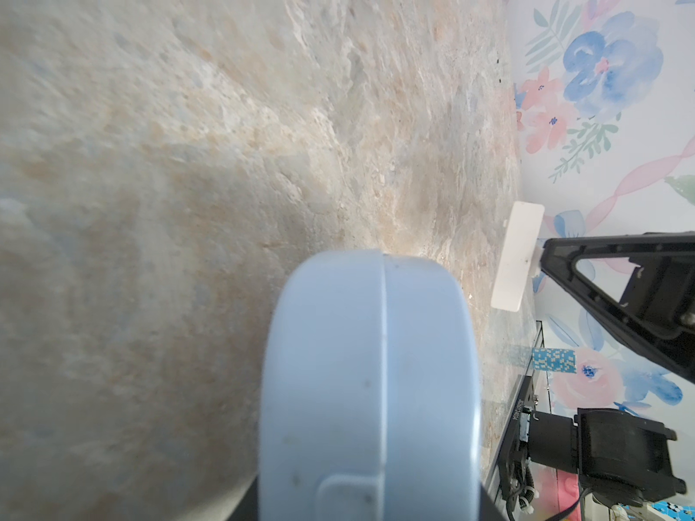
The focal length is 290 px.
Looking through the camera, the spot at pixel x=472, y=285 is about 302mm away.
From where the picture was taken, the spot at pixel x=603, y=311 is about 144mm away.
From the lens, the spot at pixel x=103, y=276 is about 81mm away.
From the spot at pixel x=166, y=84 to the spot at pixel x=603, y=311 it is 212mm.
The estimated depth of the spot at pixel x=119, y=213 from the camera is 85mm.
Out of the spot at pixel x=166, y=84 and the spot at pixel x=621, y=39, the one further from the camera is the spot at pixel x=621, y=39.
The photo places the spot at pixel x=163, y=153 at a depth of 94mm.
